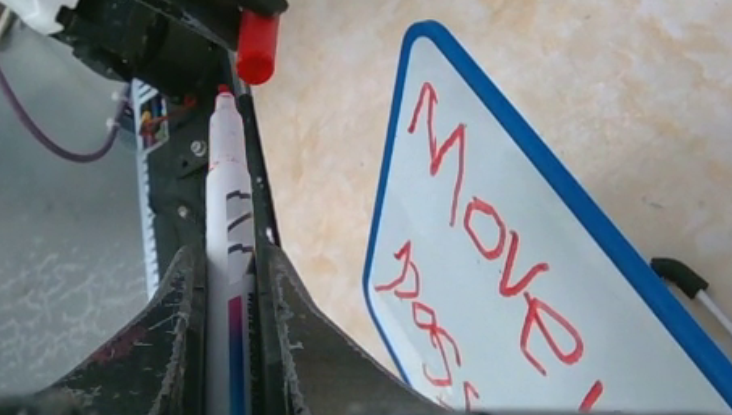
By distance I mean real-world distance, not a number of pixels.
A straight line from pixel (567, 264) to pixel (679, 12) would be 242mm long.
A straight line from pixel (590, 25) to pixel (613, 367) would be 265mm long.
A straight line from pixel (652, 92) to pixel (530, 71) would be 70mm long.
Pixel (679, 12) is at a depth of 403mm.
The distance between the lens and pixel (652, 92) is 400mm.
Looking at pixel (107, 373) and pixel (530, 71), the one further back is pixel (530, 71).
